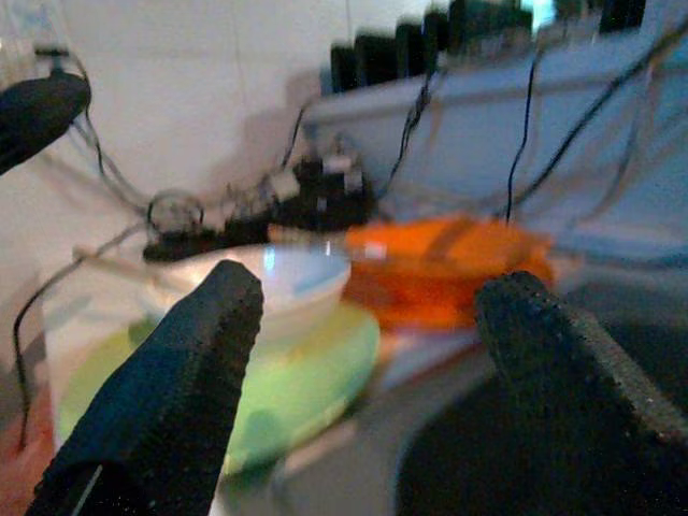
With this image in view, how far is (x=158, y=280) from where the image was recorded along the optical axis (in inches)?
13.53

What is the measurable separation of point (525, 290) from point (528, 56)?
49.2cm

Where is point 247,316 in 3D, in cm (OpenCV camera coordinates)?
(-2.0, 1.4, 9.2)

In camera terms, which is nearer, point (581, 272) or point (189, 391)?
point (189, 391)

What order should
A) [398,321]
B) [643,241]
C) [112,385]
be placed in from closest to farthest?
[112,385]
[398,321]
[643,241]

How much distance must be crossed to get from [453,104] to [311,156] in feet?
1.160

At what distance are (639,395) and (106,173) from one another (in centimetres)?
79.2

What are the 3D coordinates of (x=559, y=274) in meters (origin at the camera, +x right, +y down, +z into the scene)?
(0.237, 0.027, 0.460)

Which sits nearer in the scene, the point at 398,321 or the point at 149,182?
the point at 398,321

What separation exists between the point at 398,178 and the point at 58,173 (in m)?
0.548

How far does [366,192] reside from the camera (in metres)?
0.766

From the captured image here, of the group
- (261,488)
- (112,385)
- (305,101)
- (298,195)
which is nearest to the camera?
(112,385)

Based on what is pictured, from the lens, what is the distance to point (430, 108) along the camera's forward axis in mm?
628

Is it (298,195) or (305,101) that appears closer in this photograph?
(298,195)

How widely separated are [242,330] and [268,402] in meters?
0.211

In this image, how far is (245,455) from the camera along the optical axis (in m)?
0.233

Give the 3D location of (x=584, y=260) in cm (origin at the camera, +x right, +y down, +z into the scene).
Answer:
(28.0, 1.3, 48.7)

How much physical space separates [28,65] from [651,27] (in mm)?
800

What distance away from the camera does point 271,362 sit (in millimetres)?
312

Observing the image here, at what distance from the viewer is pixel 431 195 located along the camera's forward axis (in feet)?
2.190

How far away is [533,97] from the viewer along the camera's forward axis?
1.631 feet

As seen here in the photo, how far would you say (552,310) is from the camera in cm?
7.8

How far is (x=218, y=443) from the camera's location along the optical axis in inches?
2.87
